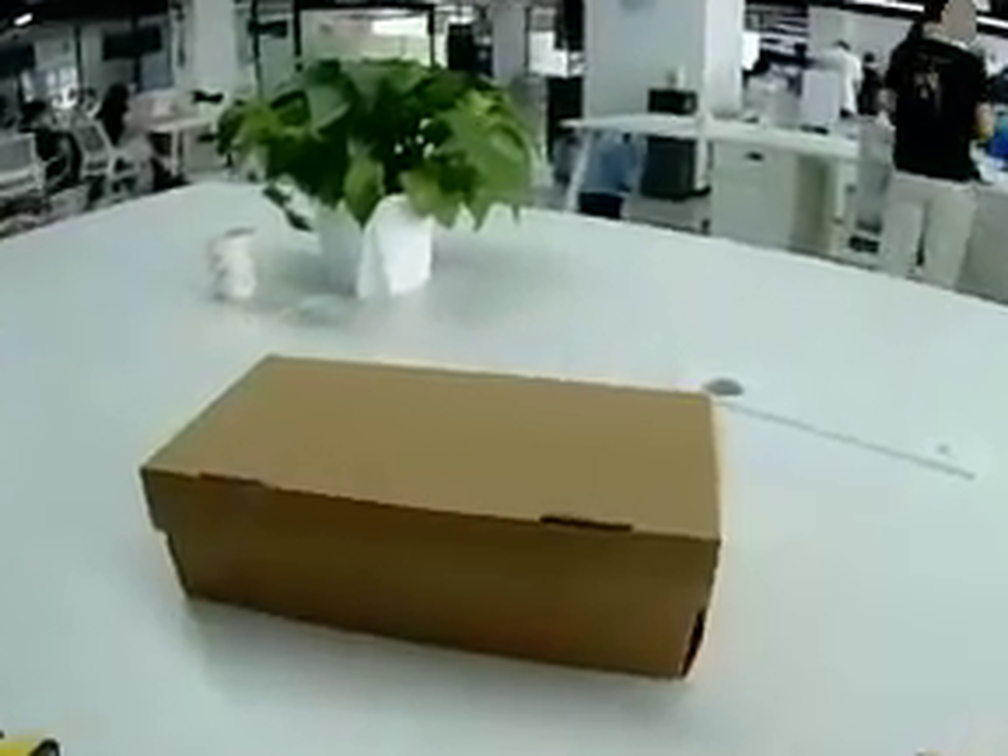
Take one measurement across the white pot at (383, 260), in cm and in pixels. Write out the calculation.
Physical size ≈ 13.6 cm
Opposite edges: (326, 258), (433, 238)
Size in the image = √((433 − 326)² + (258 − 238)²) = 109 px
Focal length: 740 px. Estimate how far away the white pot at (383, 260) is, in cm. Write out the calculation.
Distance = focal length × physical size ÷ size in the image = 740 × 13.6 ÷ 109 = 92.3 cm
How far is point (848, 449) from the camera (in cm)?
55.2
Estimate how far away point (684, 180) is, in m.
4.238
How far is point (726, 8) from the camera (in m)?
4.971
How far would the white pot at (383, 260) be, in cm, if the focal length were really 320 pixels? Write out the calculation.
Distance = focal length × physical size ÷ size in the image = 320 × 13.6 ÷ 109 = 39.9 cm
